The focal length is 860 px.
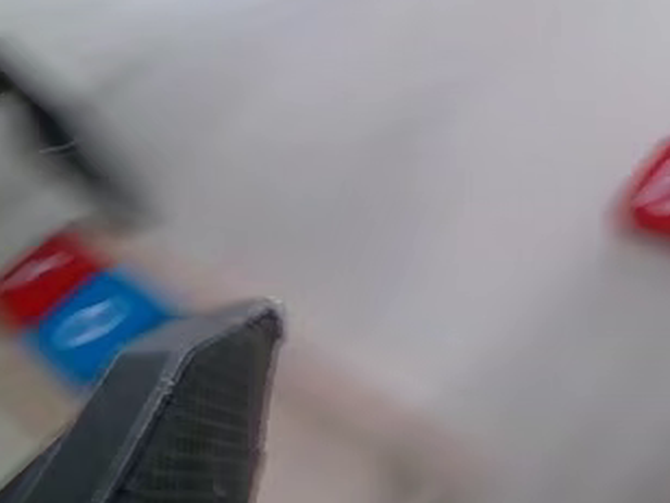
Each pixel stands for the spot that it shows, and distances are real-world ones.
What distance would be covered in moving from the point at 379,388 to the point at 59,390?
0.08 meters

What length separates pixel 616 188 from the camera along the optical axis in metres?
0.21

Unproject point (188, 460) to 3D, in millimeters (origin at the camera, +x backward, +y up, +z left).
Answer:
(-76, -18, 12)

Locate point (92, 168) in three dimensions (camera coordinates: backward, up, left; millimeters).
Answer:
(-278, 25, 74)

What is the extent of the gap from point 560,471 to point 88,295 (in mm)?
140

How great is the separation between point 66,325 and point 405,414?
0.330ft

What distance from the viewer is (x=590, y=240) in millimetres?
204

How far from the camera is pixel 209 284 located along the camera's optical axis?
0.24 meters

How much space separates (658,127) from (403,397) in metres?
0.10

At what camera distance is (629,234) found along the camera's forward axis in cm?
20.1

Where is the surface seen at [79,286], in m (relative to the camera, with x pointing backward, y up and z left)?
(-0.248, -0.010, 0.070)

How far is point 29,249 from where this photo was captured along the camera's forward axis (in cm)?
26.5

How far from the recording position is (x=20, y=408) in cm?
22.5

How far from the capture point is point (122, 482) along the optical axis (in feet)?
0.21

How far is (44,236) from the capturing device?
0.27m

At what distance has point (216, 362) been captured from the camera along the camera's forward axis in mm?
85
